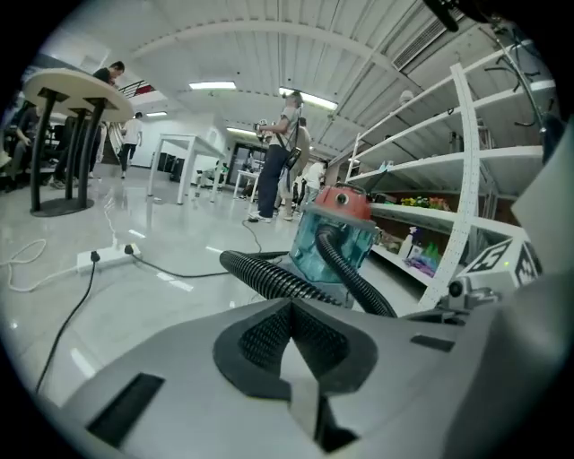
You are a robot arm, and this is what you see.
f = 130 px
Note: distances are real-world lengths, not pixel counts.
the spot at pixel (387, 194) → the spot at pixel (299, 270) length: 222 cm
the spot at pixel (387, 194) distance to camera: 189 cm
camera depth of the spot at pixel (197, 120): 350 cm
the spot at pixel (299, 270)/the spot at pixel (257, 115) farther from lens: The spot at pixel (257, 115)
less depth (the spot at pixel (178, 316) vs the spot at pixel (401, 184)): The spot at pixel (178, 316)
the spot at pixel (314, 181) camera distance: 337 cm
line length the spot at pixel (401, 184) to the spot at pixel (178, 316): 228 cm
